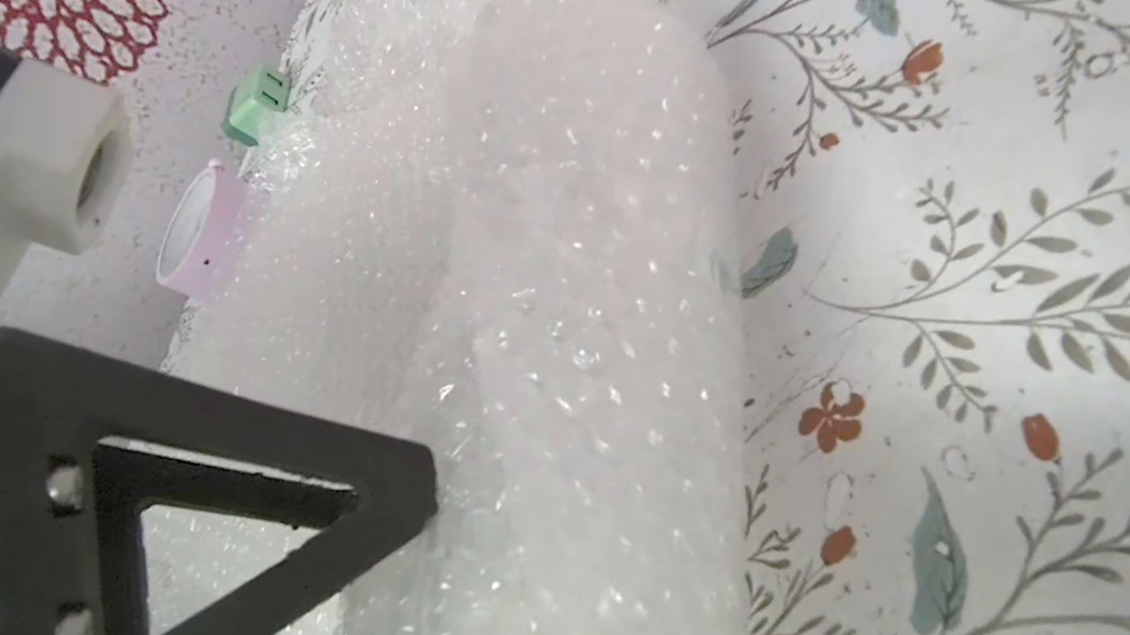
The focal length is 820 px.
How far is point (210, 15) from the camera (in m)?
0.693
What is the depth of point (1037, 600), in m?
0.159
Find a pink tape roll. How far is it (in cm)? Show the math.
Location: (201, 244)
Endpoints: (184, 295), (227, 170)
Size in the image = √((227 - 184)² + (295 - 170)²) = 132 px
True size ≈ 8.2 cm
Depth = focal length · true size / size in the image = 820 · 8.2 / 132 = 50.9 cm
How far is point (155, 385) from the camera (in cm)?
13.5
